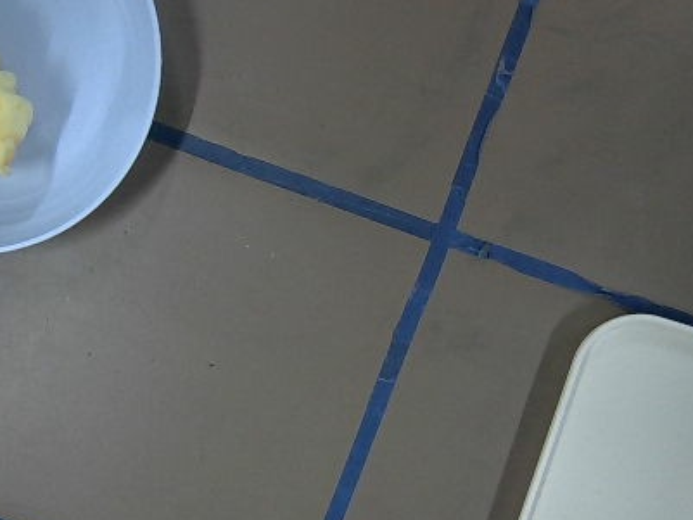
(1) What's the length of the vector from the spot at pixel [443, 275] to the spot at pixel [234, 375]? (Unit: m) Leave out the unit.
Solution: 0.126
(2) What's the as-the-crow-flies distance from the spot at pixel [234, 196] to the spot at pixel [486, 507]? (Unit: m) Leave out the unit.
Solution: 0.221
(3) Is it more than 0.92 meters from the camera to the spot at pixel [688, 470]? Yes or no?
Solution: no
